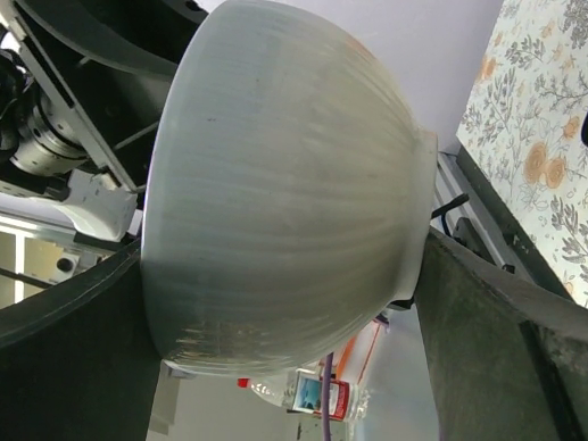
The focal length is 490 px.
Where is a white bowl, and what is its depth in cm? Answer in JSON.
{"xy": [292, 179], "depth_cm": 10.9}
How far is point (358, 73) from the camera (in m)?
0.123
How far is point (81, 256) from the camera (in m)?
0.868
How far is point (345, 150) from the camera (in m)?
0.115
